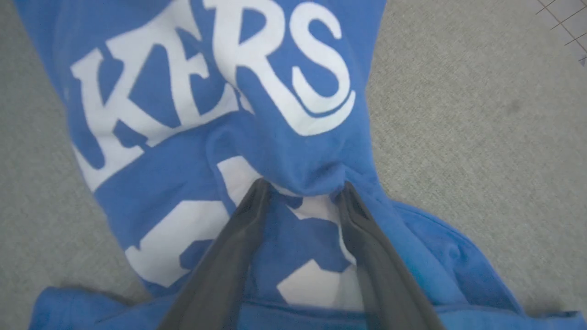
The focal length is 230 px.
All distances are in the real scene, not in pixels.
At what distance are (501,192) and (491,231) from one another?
0.022 meters

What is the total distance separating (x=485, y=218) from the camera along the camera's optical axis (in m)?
0.111

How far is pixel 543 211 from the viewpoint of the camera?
0.113 m

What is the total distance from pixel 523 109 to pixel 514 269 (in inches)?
3.51

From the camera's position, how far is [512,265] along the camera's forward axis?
108mm

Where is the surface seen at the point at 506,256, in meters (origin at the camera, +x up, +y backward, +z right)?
(-0.046, -0.108, 0.108)

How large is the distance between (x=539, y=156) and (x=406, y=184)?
83 mm

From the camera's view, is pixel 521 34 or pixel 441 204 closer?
pixel 441 204

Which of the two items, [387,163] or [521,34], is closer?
[387,163]

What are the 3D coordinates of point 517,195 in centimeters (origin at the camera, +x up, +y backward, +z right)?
(-1.6, -11.5, 11.9)

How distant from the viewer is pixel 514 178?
0.381ft

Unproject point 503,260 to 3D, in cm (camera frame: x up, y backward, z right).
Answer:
(-4.8, -10.8, 10.6)

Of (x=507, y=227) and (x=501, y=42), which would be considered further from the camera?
(x=501, y=42)

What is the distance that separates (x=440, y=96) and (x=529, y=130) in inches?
2.25

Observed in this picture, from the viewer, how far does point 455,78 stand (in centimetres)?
12.4

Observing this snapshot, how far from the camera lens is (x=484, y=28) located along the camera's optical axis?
0.134 meters

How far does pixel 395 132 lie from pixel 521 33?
120 millimetres

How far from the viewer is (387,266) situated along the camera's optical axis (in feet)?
0.220

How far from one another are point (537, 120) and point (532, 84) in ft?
0.078

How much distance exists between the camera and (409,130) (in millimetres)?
116

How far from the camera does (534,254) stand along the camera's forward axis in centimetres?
10.9
